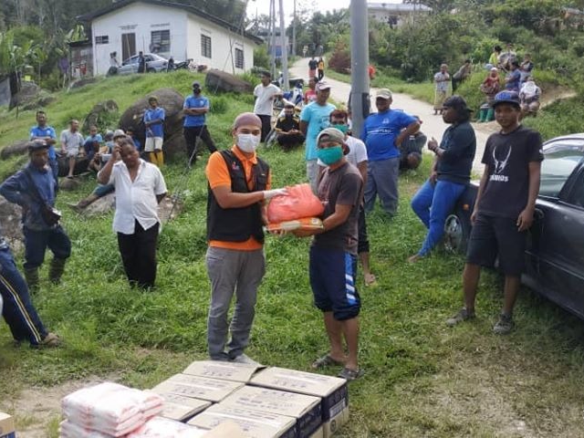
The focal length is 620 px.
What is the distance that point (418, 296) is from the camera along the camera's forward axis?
5836mm

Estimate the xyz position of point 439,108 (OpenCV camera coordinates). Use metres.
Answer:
(4.81, -3.62, 20.33)

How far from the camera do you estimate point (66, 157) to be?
14.5 metres

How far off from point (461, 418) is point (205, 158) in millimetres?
10812

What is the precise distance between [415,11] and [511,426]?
149 feet

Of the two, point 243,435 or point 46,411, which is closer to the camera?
point 243,435

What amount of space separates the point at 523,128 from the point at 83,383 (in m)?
3.93

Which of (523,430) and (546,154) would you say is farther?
(546,154)

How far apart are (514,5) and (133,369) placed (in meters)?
38.0

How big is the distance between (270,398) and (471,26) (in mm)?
36673

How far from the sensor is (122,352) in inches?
206

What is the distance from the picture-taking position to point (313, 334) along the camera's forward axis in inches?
204

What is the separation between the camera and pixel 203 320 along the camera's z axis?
18.6 ft

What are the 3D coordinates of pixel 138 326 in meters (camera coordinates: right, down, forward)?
(-1.41, 0.99, 5.65)

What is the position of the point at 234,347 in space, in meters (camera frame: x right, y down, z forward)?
(-0.44, 0.97, 4.65)

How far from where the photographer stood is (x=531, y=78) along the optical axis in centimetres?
1728

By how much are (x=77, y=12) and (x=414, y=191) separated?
4960cm

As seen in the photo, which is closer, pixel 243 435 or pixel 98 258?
pixel 243 435

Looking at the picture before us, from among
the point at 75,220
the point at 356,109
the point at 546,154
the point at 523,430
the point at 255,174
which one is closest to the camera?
the point at 523,430

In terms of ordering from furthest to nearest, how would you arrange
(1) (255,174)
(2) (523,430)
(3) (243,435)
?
(1) (255,174) → (2) (523,430) → (3) (243,435)

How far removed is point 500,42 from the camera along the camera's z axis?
33229 millimetres

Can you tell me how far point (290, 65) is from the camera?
43668 mm

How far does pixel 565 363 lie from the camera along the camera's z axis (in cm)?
454
